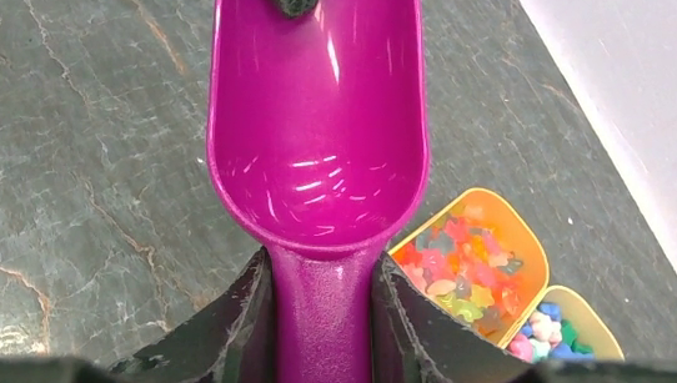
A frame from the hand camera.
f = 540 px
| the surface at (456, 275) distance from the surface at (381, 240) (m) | 0.312 |
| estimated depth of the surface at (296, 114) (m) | 0.159 |
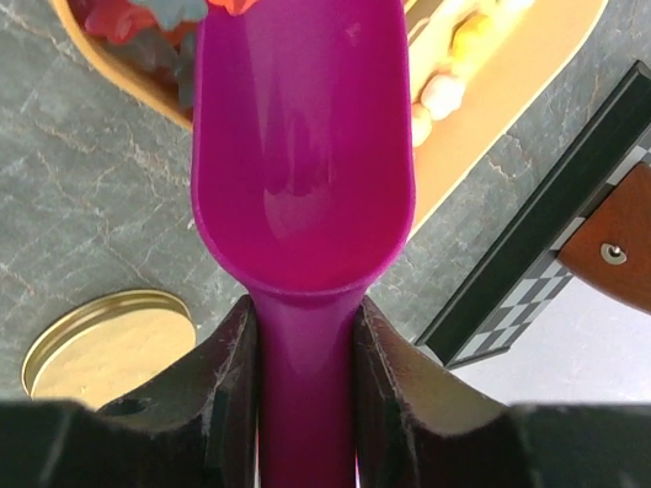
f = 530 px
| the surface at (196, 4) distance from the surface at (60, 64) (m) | 0.057 |
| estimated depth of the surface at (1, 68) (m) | 0.154 |
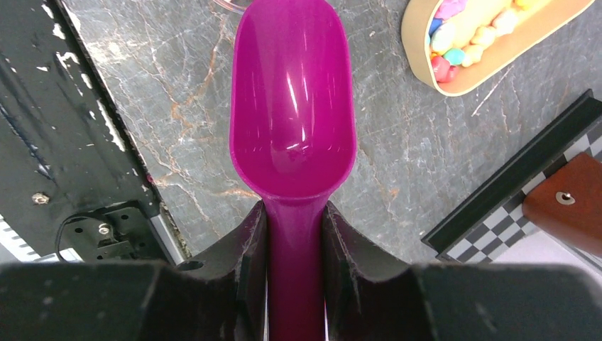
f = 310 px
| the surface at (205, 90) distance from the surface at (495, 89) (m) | 0.330 |
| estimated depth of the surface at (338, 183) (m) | 0.131 |
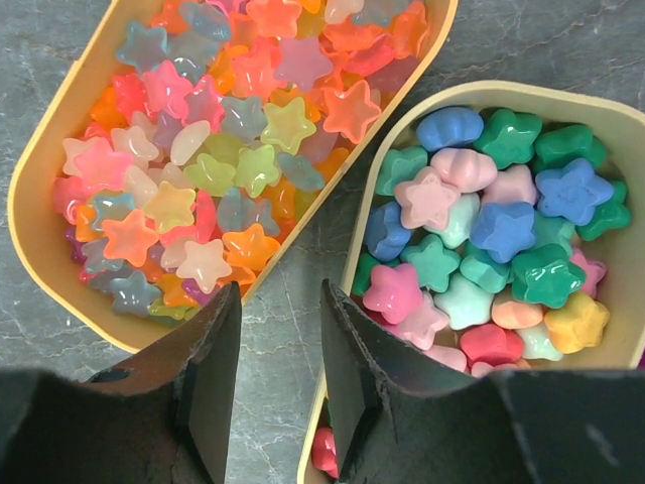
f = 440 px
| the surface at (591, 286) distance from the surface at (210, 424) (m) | 0.152 |
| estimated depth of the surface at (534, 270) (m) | 0.158 |
